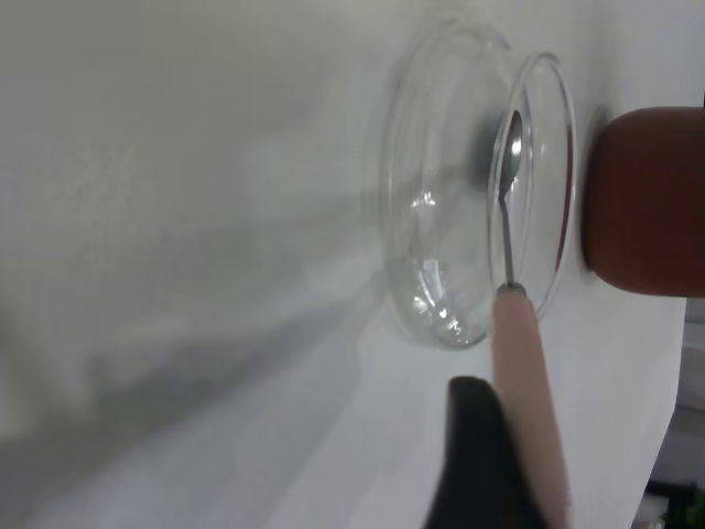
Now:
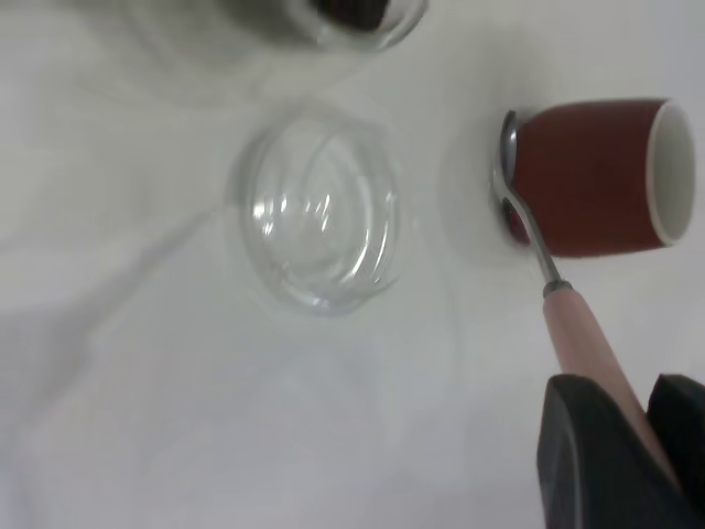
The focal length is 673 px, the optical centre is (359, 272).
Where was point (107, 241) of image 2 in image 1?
[191, 145]
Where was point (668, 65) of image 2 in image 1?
[676, 93]
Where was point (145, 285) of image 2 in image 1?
[236, 247]
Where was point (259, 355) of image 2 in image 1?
[357, 390]
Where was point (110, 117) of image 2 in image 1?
out of view
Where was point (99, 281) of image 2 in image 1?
[168, 224]
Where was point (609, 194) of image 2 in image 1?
out of view
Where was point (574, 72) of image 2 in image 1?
[635, 71]
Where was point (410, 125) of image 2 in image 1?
[534, 78]
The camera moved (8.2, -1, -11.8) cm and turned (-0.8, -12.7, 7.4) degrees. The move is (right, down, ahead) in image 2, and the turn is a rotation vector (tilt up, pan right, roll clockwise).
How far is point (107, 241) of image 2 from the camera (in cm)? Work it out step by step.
Same point in image 1: (191, 145)
Lens distortion: small
Corrected for the turn = (191, 145) rotated by (0.8, 12.7, -7.4) degrees = (328, 152)
Disparity in x = 328 - 107 = 221 px
Pixels from centre = 328 - 359 = -31 px
Depth = (focal length × move right - pixels from centre × move ahead) / disparity = (673 × 8.2 - (-31) × (-11.8)) / 221 = (5518.6 - 365.8) / 221 = 5152.8 / 221 = 23.3 cm
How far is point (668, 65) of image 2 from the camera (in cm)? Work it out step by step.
Same point in image 1: (676, 93)
Lens distortion: small
Corrected for the turn = (676, 93) rotated by (0.8, 12.7, -7.4) degrees = (853, 1)
Disparity in x = 853 - 668 = 185 px
Pixels from centre = 853 - 359 = 494 px
Depth = (focal length × move right - pixels from centre × move ahead) / disparity = (673 × 8.2 - 494 × (-11.8)) / 185 = (5518.6 - (-5829.2)) / 185 = 11347.8 / 185 = 61.3 cm
